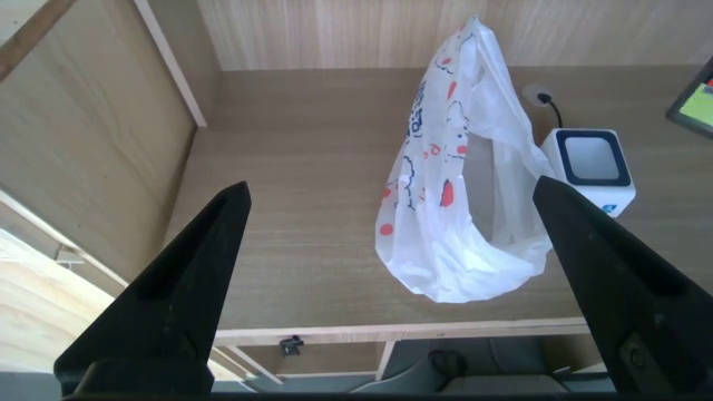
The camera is 437mm above the table.
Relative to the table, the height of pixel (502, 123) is 57mm.
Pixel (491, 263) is 96mm above the table.
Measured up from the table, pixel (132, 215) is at 41mm.
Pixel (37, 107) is 209mm above the table.
